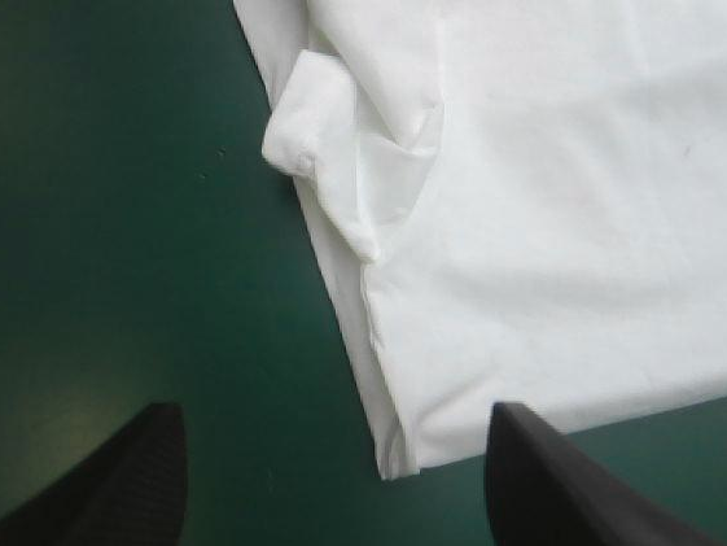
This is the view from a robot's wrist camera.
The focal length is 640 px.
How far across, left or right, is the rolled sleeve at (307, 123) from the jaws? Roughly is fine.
0.01 meters left

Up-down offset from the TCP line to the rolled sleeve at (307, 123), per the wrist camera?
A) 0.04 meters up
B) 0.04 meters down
A

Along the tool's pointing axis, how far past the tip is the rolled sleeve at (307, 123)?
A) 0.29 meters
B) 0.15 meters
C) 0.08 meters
B

